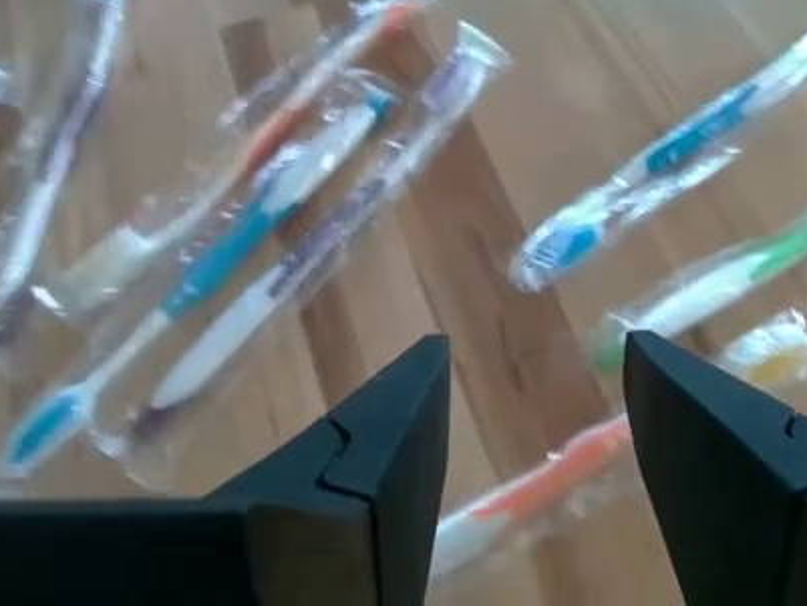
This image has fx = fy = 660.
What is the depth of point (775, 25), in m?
0.299
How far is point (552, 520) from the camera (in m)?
0.200
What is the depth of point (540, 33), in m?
0.295
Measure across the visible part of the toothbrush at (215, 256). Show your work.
True span ≈ 18.6 cm
Edges: (1, 474), (378, 91)
Apparent span = √((378 - 1)² + (474 - 91)²) = 537 px
